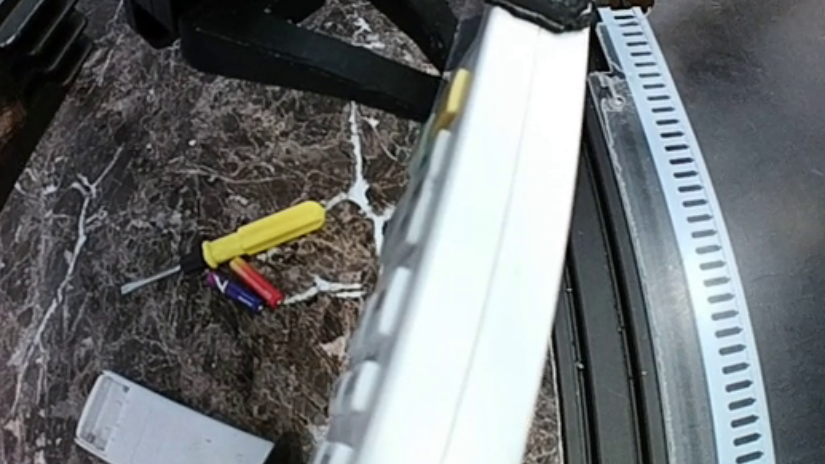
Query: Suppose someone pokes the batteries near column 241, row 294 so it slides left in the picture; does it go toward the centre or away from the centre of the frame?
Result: away from the centre
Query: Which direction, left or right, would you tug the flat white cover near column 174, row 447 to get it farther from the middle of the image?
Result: left
